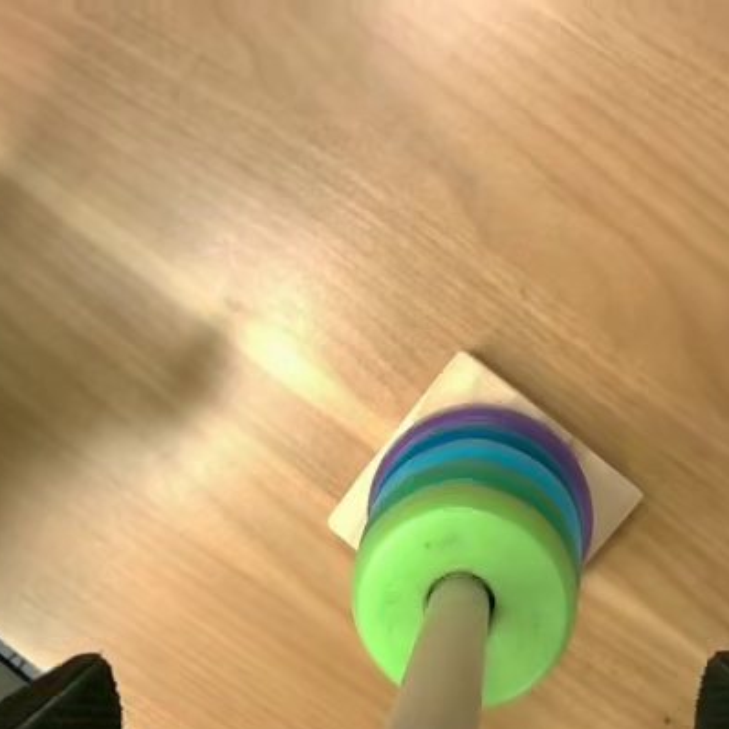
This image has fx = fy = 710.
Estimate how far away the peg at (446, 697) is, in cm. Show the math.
Real size ≈ 1.4 cm
Edge pixels: (399, 690), (480, 702)
Size in pixels = √((480 - 399)² + (702 - 690)²) = 82 px
Distance = focal length · real size / size in pixels = 710 · 1.4 / 82 = 12.1 cm
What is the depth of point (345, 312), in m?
0.28
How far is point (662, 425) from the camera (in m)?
0.27
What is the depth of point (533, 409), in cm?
25.3
